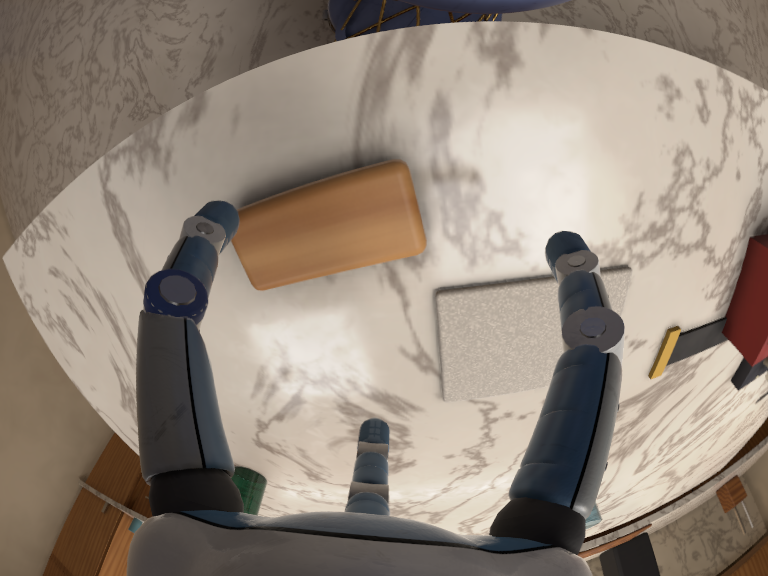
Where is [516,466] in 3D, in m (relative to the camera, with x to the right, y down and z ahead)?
(0.197, 0.266, 0.377)

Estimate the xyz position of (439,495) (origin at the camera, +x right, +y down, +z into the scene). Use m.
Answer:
(0.093, 0.347, 0.430)

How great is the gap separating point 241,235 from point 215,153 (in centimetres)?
6.7

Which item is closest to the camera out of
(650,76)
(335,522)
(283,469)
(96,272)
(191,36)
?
(335,522)

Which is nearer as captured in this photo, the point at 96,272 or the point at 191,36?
the point at 96,272

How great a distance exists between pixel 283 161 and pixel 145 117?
136.9 cm

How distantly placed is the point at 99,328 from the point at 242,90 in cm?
36.6

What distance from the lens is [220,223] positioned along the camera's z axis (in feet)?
0.326

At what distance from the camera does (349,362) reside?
0.903 ft

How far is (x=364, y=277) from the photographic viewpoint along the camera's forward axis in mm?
230

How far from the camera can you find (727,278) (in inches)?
8.02

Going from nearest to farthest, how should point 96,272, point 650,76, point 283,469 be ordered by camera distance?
1. point 650,76
2. point 96,272
3. point 283,469

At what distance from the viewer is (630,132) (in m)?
0.157

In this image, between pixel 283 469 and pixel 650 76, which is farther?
pixel 283 469

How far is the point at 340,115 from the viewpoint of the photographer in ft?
0.566

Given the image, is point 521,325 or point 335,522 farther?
point 521,325

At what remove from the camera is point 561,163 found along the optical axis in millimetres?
177

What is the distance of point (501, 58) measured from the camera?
0.146 meters

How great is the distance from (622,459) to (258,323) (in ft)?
2.138

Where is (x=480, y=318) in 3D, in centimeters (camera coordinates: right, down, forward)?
(7.6, 2.4, 23.4)

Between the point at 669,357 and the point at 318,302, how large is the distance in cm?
40.6

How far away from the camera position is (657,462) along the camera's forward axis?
17.11 inches

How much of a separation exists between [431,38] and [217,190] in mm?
181
